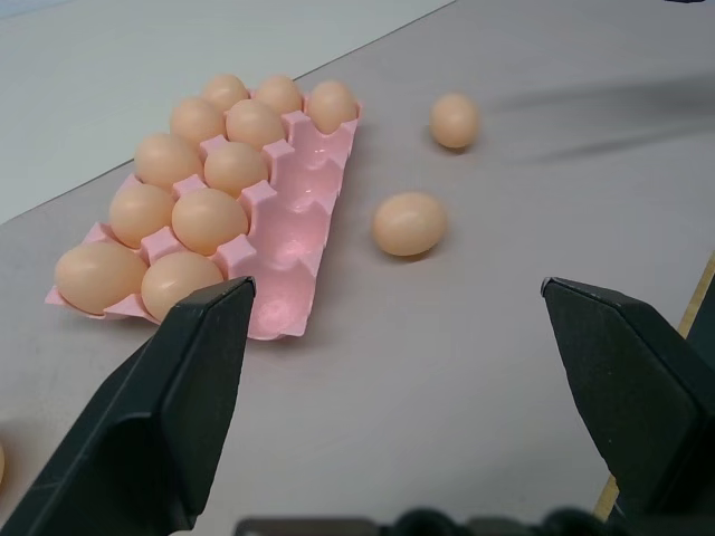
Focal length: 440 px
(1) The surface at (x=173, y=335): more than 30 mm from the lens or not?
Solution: yes
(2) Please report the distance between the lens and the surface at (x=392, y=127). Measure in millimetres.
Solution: 375 mm
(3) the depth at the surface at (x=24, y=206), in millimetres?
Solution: 310 mm
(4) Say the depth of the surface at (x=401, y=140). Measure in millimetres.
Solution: 363 mm
